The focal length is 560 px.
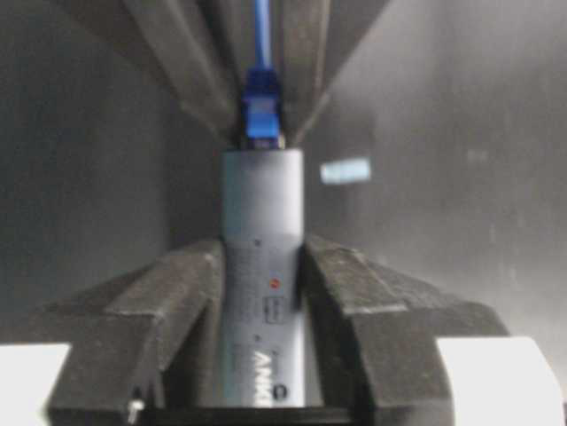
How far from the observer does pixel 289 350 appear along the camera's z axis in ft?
0.488

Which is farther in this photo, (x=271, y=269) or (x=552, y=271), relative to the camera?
(x=552, y=271)

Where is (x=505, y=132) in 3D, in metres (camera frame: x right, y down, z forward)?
(0.088, -0.029, 0.212)

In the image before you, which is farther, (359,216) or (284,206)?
(359,216)

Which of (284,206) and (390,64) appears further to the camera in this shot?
(390,64)

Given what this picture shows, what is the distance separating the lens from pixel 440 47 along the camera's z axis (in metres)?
0.211

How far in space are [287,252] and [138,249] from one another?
0.082 m

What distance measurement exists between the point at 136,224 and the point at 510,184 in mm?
142

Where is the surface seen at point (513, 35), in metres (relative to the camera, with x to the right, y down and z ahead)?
(0.090, -0.065, 0.210)

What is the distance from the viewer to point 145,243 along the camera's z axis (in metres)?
0.212

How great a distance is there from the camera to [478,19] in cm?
21.0

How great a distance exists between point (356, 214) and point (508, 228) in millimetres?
58

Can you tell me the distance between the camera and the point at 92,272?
0.694ft

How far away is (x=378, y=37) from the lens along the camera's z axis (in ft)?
0.695

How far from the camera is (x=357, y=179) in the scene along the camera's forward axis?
0.702 ft

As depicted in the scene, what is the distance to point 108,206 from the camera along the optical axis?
8.41 inches

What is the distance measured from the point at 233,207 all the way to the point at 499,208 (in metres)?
0.114

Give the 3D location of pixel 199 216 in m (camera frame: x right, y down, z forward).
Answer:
(-0.028, 0.003, 0.213)

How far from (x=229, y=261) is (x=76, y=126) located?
0.327 ft

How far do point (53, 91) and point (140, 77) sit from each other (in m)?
0.034

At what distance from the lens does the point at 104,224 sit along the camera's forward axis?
0.213 metres
